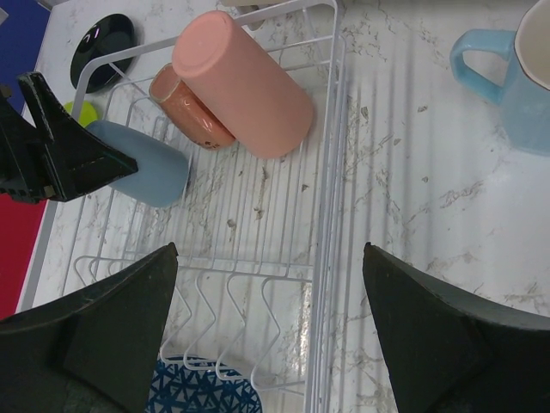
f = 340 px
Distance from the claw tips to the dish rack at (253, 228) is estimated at 22.6 cm.
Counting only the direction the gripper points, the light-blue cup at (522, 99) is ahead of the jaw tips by 11.0 cm.
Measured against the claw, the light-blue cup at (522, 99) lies right.
